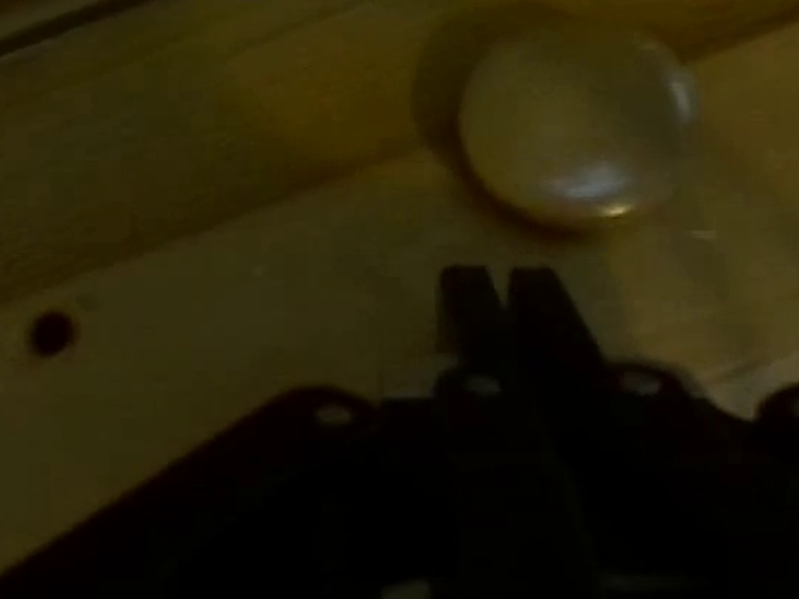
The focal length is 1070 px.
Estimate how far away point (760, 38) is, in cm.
23.4
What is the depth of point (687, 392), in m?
0.127
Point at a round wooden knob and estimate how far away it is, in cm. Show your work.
Pixel: (576, 112)
Endpoints: (462, 97), (681, 151)
Size in pixels = √((681 - 462)² + (151 - 97)²) = 226 px
Physical size ≈ 4.6 cm
Depth = focal length × physical size / size in pixels = 1070 × 4.6 / 226 = 21.8 cm
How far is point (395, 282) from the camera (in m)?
0.219
